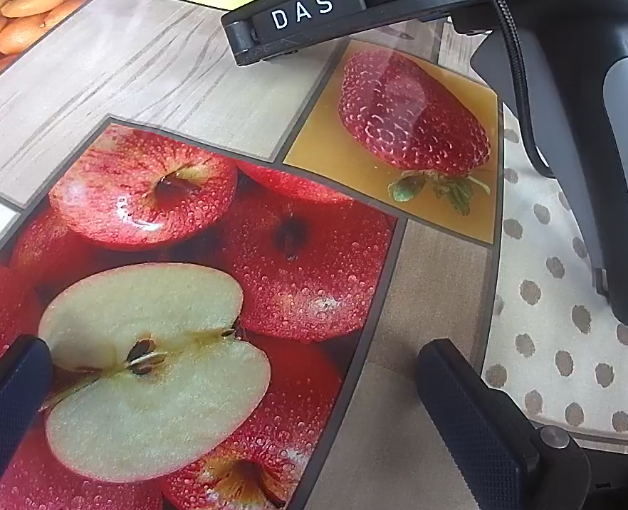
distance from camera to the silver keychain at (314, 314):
No silver keychain in view
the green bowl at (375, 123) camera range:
Not in the image
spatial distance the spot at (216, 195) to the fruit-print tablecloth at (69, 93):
9.3 cm
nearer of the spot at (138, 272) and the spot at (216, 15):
The spot at (138, 272)
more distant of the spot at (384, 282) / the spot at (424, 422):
The spot at (384, 282)
